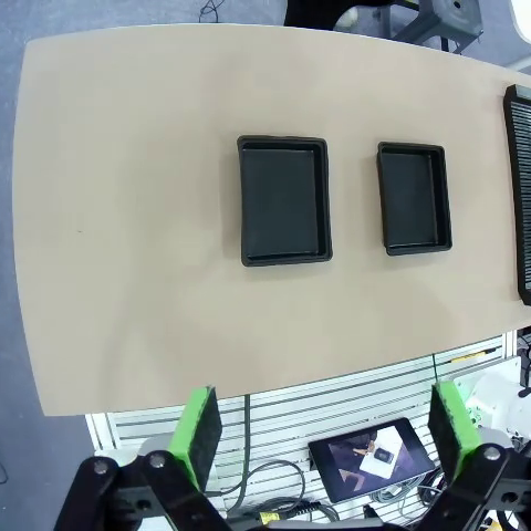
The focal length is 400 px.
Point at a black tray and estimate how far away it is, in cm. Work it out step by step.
Pixel: (285, 229)
Opposite edges: (283, 137), (286, 263)
Apparent span = √((286 - 283)² + (263 - 137)²) = 126 px
Real span ≈ 18.9 cm
Distance from the camera = focal length · real span / apparent span = 400 · 18.9 / 126 = 60.0 cm
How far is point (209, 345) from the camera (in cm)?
57.6
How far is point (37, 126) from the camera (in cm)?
45.3
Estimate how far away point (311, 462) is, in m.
0.799
